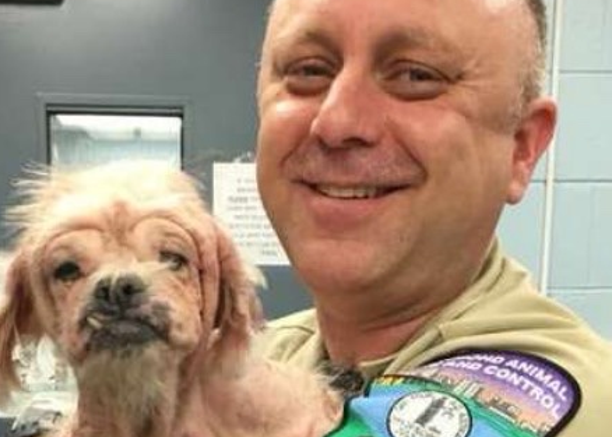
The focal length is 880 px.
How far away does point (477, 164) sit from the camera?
100cm

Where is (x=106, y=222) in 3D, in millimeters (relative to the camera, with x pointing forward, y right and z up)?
(862, -196, -4)

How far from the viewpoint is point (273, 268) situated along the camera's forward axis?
2.02m

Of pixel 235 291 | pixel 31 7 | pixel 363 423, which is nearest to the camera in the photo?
pixel 363 423

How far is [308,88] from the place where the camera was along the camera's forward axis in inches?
40.9

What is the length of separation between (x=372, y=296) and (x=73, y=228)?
0.37 m

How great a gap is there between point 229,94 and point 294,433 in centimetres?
119

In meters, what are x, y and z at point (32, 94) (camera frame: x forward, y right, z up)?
(1.94, -0.60, 0.27)

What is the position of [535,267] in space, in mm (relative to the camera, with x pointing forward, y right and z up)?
(2070, 526, -114)

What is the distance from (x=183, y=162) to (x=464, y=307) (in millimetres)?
1077

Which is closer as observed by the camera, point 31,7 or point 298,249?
point 298,249

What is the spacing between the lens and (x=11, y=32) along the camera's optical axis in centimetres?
193

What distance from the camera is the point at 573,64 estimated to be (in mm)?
2065

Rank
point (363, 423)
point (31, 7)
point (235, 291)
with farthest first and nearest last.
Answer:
point (31, 7)
point (235, 291)
point (363, 423)

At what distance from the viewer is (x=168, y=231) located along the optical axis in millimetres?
865

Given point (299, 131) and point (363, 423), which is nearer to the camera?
point (363, 423)

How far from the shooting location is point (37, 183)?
1.01m

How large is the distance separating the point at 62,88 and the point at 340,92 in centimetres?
114

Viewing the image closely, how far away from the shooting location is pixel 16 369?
96cm

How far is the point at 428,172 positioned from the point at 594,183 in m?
1.22

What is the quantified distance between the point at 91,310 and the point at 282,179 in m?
0.33

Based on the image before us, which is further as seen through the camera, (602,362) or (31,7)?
(31,7)

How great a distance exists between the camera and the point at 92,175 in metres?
0.95
